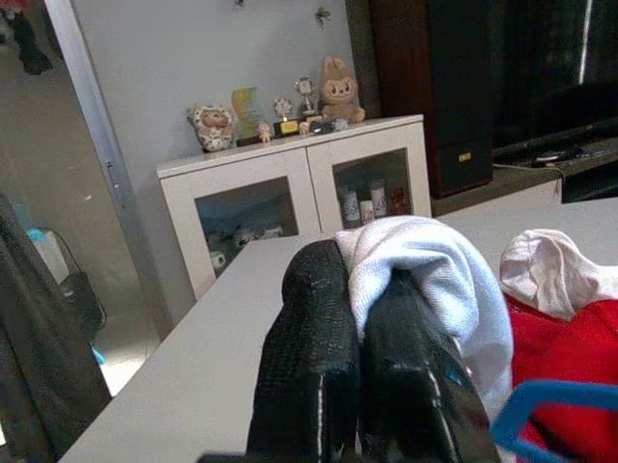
At what distance from the camera does the white cabinet at (300, 203) appear? Don't use digits.
one hundred seven centimetres

Which is farther away in this picture, the point at (566, 281) or the point at (98, 367)?
the point at (98, 367)

Pick the nearer of the point at (335, 268) and the point at (522, 284).
the point at (335, 268)

Determine whether the point at (7, 350) is positioned farther from the camera than the point at (342, 110). Return a boolean.
false

How far back from the lens is the point at (44, 440)? Don't use digits.
one hundred sixteen centimetres

